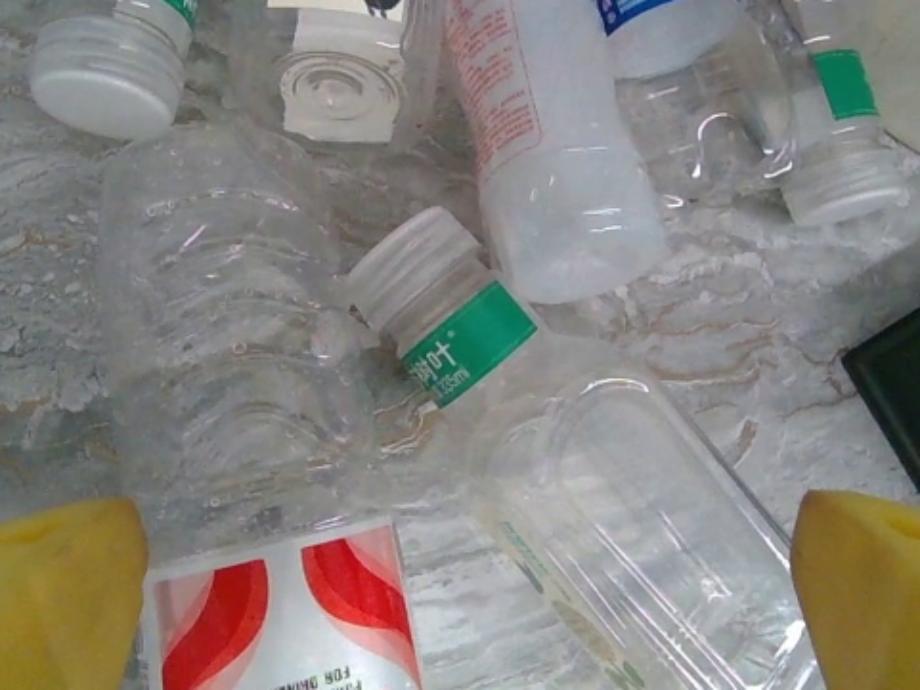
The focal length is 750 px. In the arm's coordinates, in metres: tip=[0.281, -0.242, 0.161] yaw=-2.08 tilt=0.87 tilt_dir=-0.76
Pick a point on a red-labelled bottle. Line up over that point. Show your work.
Red-labelled bottle: pixel (284, 637)
Spot straight below the gripper: (361, 547)
Offset right in the picture: about -0.015 m
Offset up in the picture: about -0.018 m
Picture right, in the arm's axes = (cos(yaw), sin(yaw)) = (cos(-2.08), sin(-2.08)) = (-0.487, -0.873)
Picture up, in the arm's axes = (-sin(yaw), cos(yaw)) = (0.873, -0.487)
Move = offset right * picture right + offset up * picture up = -0.015 * (-0.487, -0.873) + (-0.018) * (0.873, -0.487) = (-0.008, 0.022) m
New position = tip + move = (0.281, -0.242) + (-0.008, 0.022) = (0.273, -0.220) m
Length of the move = sqrt((-0.008)^2 + 0.022^2) = 0.023 m
Lined up before the move (within 0.02 m)? 0.023 >= 0.02, so no
